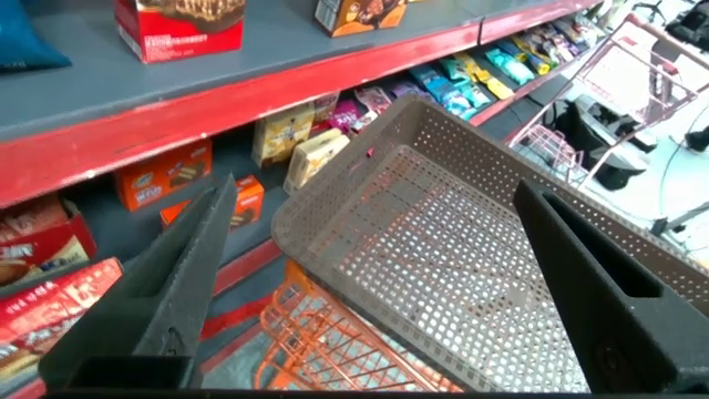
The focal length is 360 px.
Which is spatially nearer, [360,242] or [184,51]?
[184,51]

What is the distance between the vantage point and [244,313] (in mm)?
970

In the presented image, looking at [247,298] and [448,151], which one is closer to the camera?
[448,151]

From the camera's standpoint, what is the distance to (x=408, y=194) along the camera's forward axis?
0.517m

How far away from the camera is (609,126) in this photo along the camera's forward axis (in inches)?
80.51

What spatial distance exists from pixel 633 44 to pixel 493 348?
153.4cm

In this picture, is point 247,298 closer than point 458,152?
No

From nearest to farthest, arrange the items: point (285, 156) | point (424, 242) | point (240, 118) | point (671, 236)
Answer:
1. point (240, 118)
2. point (424, 242)
3. point (285, 156)
4. point (671, 236)

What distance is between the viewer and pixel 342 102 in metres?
1.010

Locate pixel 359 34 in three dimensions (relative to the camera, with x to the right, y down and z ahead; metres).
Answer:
(0.009, -0.211, 0.469)

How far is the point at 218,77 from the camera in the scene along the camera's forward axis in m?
0.337

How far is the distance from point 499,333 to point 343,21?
16.25 inches

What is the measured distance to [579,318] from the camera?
89mm

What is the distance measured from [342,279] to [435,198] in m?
0.249

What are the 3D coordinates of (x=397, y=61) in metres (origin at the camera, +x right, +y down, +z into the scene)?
(0.063, -0.193, 0.514)

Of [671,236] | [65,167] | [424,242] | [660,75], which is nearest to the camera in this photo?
[65,167]

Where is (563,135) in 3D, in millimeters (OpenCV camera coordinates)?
(1169, -343, 2004)

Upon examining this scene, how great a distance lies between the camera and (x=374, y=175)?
0.519 metres

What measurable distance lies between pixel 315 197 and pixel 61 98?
223 mm

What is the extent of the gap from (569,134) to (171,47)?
7.407 feet

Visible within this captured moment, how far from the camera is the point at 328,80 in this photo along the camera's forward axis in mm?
433

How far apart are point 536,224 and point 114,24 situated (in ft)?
1.312

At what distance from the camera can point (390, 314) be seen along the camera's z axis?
31.7 centimetres
